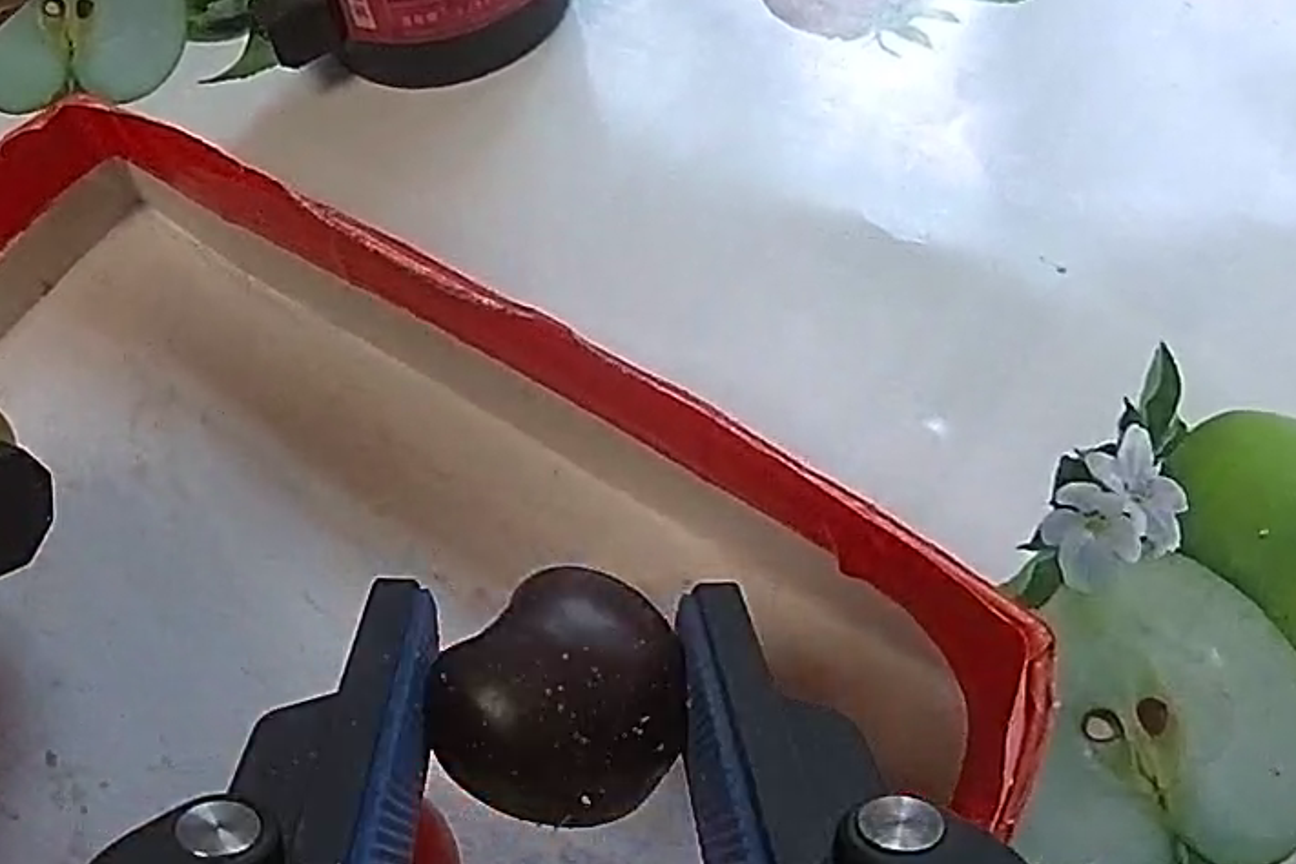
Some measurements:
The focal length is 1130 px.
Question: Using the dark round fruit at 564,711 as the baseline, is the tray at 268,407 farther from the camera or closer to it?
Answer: Farther.

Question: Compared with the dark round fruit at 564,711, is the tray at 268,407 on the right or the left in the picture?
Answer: Left.

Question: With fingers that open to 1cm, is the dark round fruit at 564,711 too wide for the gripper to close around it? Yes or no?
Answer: Yes.

